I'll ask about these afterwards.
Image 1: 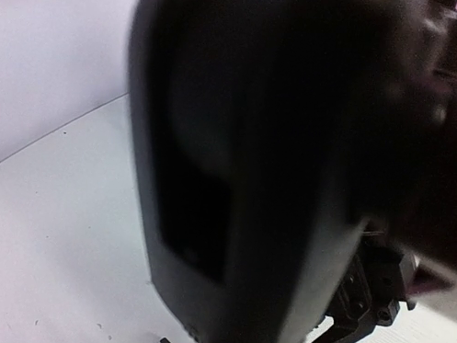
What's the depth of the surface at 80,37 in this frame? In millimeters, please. roughly 487 millimetres
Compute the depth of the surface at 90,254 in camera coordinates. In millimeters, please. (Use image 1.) roughly 347 millimetres
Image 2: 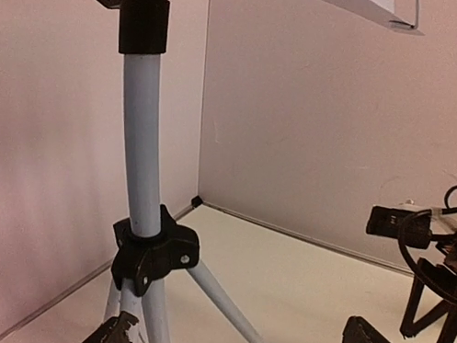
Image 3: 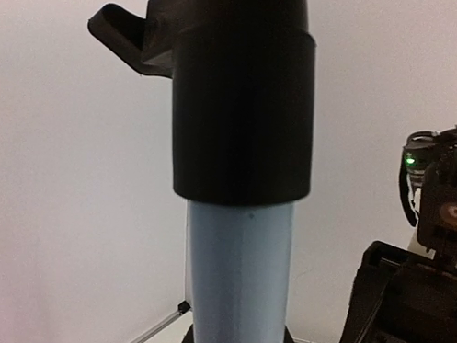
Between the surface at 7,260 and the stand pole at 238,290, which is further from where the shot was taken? the surface at 7,260
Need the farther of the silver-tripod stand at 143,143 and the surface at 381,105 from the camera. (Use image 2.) the surface at 381,105
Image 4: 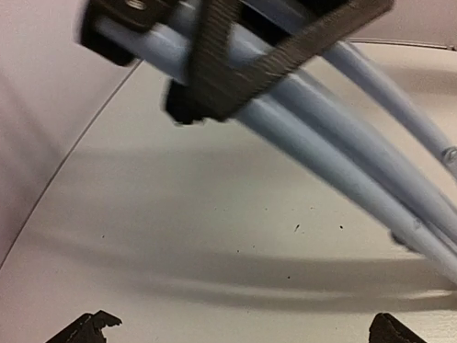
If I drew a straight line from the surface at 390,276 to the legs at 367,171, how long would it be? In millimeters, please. roughly 171 millimetres
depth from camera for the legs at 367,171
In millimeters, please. roughly 128 millimetres
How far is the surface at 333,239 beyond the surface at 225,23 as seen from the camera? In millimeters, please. roughly 190 millimetres
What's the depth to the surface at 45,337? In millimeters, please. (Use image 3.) roughly 377 millimetres
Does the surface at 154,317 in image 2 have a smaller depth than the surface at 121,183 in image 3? yes
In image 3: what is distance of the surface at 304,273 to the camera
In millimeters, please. roughly 594 millimetres
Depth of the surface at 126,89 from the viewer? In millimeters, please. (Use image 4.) roughly 576 millimetres
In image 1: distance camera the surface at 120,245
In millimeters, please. roughly 360 millimetres
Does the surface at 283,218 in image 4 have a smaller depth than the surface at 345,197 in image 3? yes
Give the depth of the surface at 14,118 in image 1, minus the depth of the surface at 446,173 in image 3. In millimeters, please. 344 millimetres
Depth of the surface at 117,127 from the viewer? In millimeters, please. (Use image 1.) roughly 524 millimetres
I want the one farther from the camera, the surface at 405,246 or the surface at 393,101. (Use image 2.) the surface at 393,101
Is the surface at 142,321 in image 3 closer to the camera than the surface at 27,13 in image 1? no
